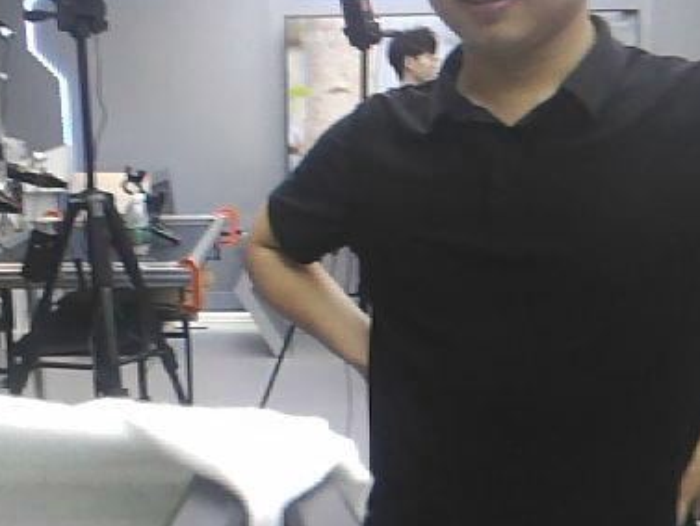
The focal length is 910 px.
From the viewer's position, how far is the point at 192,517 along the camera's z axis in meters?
0.10

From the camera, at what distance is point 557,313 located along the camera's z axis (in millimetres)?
759

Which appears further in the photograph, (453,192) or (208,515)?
(453,192)

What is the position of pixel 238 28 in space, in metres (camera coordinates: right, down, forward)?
(-0.505, -1.061, 4.149)

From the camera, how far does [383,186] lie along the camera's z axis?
808 mm

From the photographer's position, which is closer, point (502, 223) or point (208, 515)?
point (208, 515)

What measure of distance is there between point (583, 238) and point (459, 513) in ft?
0.94

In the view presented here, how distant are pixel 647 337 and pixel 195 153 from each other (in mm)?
3665

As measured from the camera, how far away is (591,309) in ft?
2.46

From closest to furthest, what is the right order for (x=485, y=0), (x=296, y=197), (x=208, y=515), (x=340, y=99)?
(x=208, y=515) < (x=485, y=0) < (x=296, y=197) < (x=340, y=99)

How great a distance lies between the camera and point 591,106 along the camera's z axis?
2.391ft

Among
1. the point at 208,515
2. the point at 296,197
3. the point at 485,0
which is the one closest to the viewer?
the point at 208,515

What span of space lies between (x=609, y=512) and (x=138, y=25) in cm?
375.5

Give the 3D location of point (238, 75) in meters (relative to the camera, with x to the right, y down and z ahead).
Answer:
(-0.510, -0.859, 4.184)

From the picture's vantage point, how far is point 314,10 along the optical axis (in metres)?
4.14

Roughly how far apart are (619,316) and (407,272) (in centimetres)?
17.5

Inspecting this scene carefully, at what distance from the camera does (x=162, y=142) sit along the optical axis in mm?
4230

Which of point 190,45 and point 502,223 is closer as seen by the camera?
point 502,223

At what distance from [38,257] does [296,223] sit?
159.4 cm

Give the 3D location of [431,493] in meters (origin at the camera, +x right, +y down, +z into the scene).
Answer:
(0.075, 0.213, 0.858)

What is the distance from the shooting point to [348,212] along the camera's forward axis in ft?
2.79

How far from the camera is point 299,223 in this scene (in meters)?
0.88

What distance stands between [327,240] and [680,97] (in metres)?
0.33
